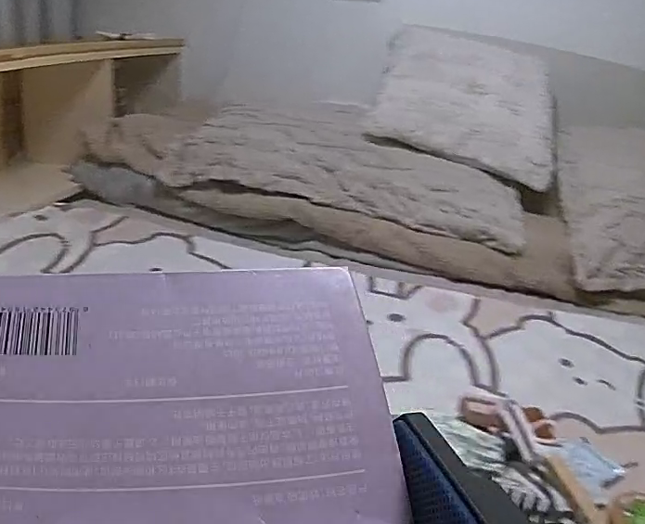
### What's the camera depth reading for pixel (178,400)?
Pixel (178,400) is at a depth of 106 millimetres.

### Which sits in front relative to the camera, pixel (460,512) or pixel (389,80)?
Pixel (460,512) and pixel (389,80) differ in depth, and the closer of them is pixel (460,512).

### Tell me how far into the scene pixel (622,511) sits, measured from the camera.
In this image, the depth of pixel (622,511) is roughly 466 millimetres.

